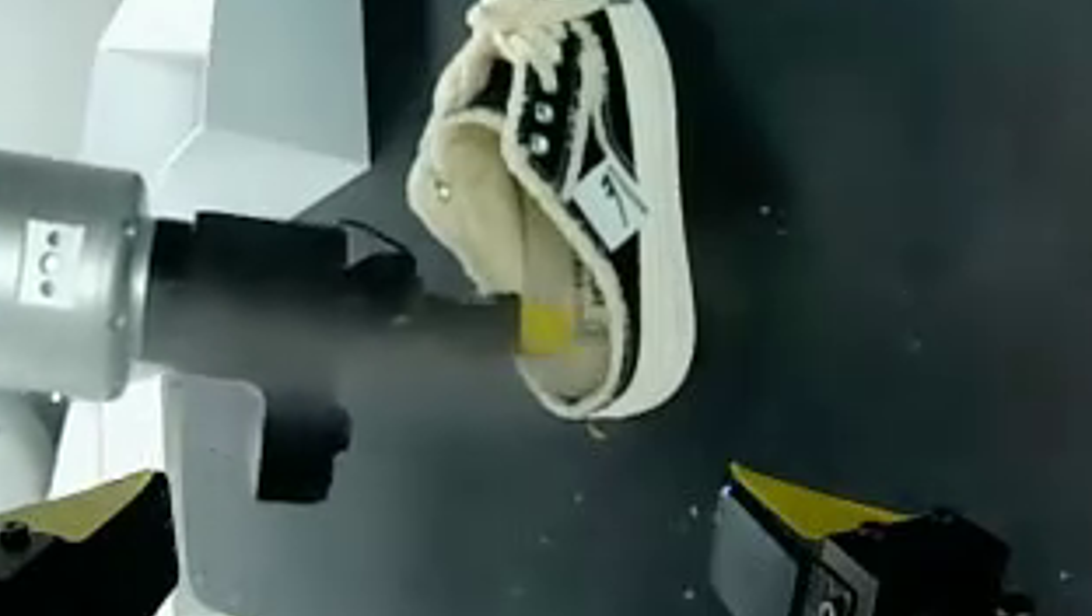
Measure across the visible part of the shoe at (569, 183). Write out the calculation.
True size ≈ 12.3 cm
Edges: (411, 198), (676, 173)
Size in pixels = √((676 - 411)² + (198 - 173)²) = 266 px
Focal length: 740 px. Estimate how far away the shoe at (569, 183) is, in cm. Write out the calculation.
Distance = focal length · true size / size in pixels = 740 · 12.3 / 266 = 34.2 cm
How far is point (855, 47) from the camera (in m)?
0.293
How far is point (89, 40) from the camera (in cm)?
170.3
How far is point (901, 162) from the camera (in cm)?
27.1
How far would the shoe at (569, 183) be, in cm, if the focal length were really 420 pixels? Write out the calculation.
Distance = focal length · true size / size in pixels = 420 · 12.3 / 266 = 19.4 cm
